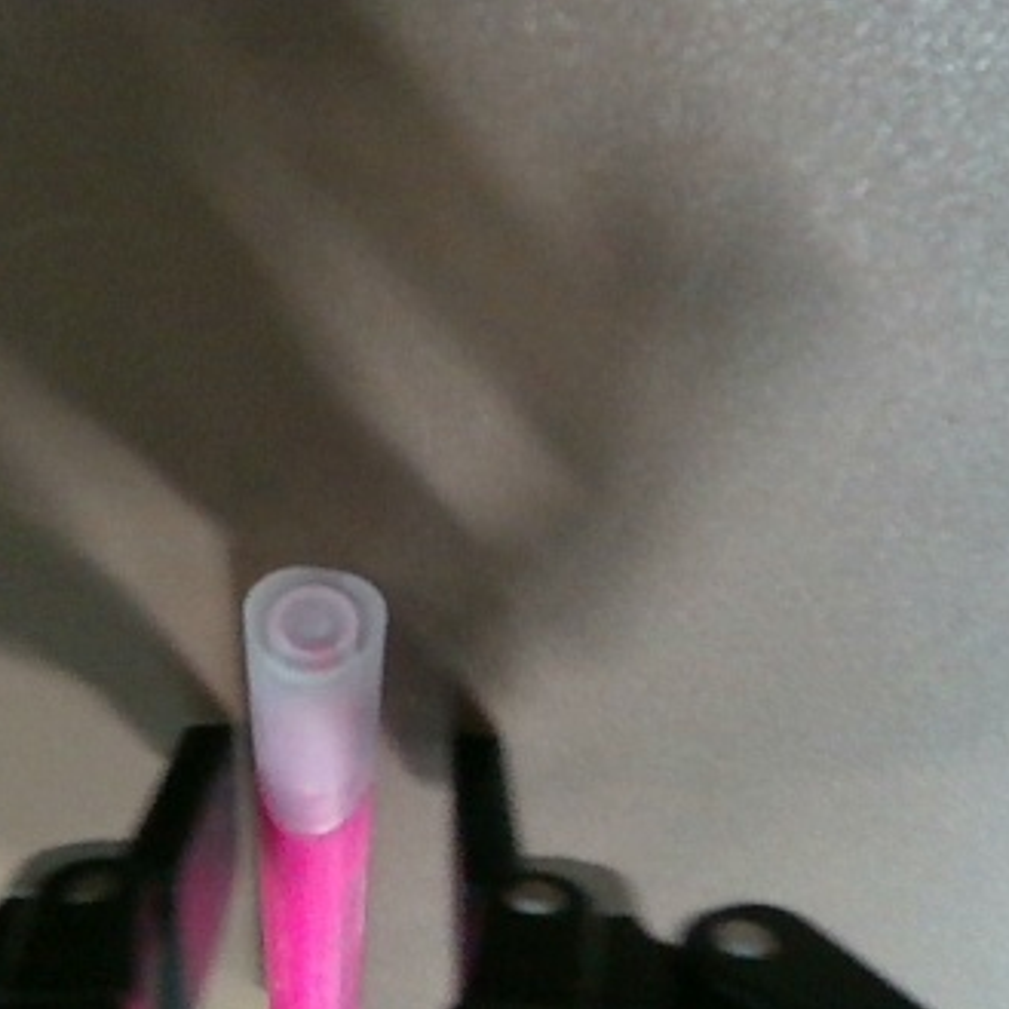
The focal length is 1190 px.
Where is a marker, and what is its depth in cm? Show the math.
Position in the image: (311, 884)
Endpoints: (259, 828), (372, 828)
Apparent size = 372 - 259 = 113 px
Physical size ~ 1.5 cm
Distance = focal length * physical size / apparent size = 1190 * 1.5 / 113 = 15.8 cm
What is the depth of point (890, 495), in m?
0.119
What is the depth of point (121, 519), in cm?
12.9
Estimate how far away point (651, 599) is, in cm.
13.3
